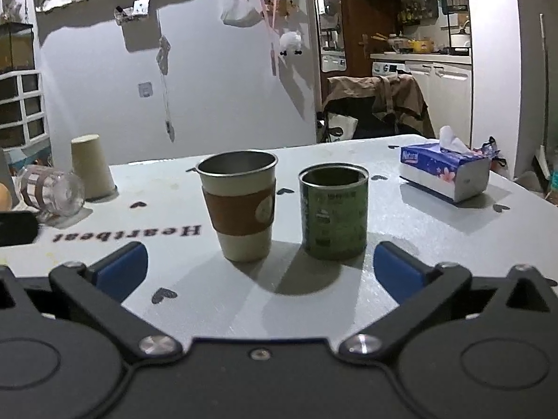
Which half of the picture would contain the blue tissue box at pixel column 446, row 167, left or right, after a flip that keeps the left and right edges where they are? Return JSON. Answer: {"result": "right"}
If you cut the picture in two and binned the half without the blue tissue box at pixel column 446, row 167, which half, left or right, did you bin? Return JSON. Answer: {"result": "left"}
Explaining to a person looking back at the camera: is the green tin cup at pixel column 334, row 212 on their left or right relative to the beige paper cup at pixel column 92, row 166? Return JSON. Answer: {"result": "left"}
